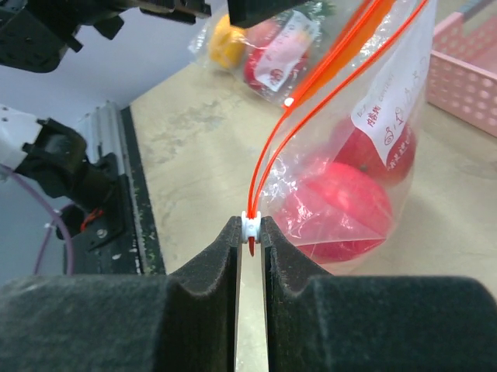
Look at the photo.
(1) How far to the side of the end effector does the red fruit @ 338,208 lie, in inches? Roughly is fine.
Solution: 2 in to the right.
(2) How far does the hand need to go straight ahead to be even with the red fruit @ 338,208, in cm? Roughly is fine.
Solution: 2 cm.
